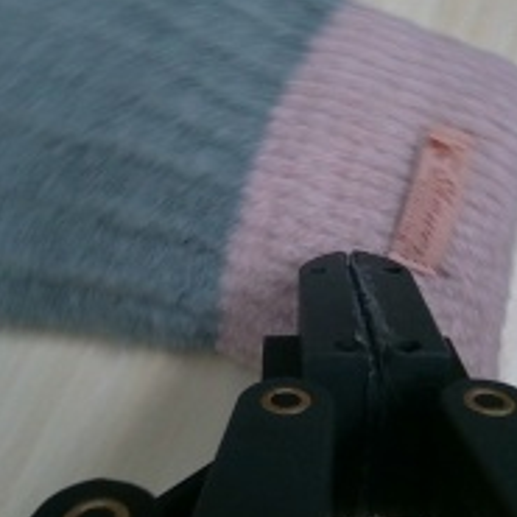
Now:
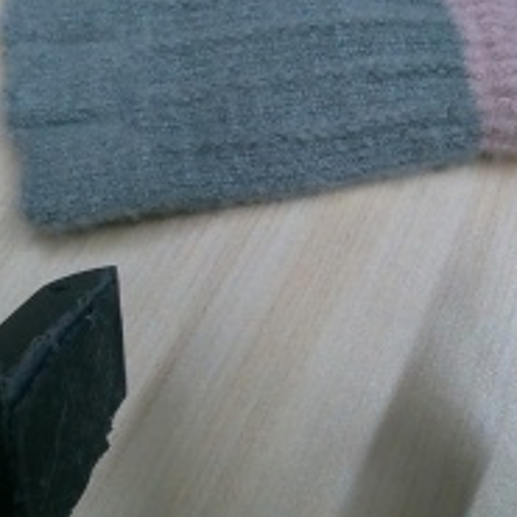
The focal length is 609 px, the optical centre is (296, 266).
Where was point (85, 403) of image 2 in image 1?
on the gripper
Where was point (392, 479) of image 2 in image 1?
out of view
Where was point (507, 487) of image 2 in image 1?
out of view
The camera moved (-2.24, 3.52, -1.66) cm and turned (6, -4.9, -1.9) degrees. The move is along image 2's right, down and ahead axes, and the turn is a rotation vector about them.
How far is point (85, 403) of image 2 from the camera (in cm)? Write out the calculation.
In image 1: it moves with the camera, so can't triangulate
Estimated depth: about 8.0 cm
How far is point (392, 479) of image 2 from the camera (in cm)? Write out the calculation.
In image 1: out of view, so can't triangulate
Estimated depth: about 11.5 cm
